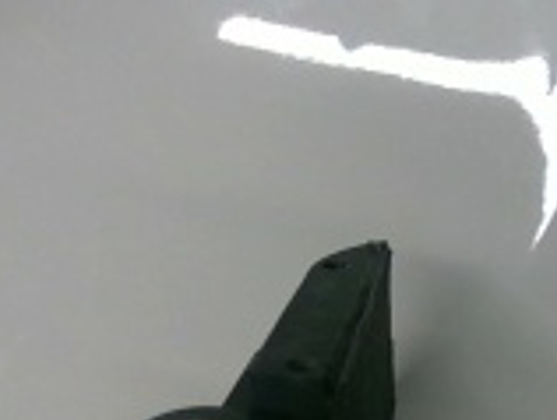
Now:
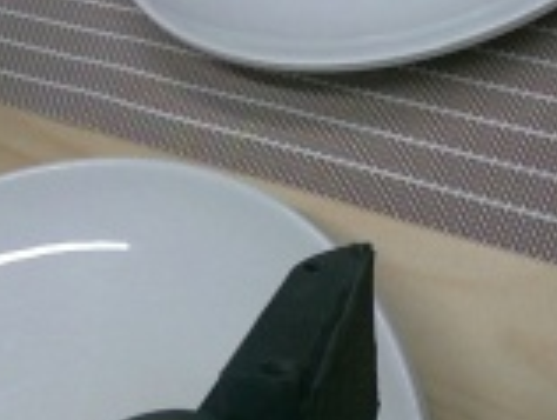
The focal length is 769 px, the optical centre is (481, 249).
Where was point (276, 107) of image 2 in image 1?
out of view
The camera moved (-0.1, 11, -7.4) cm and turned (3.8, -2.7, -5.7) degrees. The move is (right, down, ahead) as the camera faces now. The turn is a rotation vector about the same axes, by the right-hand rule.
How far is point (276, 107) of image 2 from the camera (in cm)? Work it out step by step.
Same point in image 1: out of view, so can't triangulate
Depth ≈ 23.7 cm
